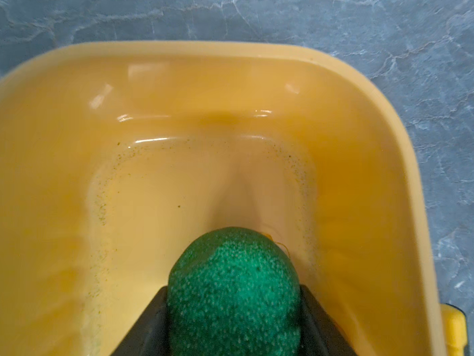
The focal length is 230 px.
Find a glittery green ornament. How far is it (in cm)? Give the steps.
Pixel: (232, 294)
Edges: (168, 305), (299, 305)
Size in the image = 299 - 168 = 131 px
Actual size ≈ 4.7 cm
Distance from the camera = focal length × actual size / size in the image = 230 × 4.7 / 131 = 8.3 cm
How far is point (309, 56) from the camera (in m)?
0.089
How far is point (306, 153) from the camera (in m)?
0.140
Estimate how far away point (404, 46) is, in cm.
16.8
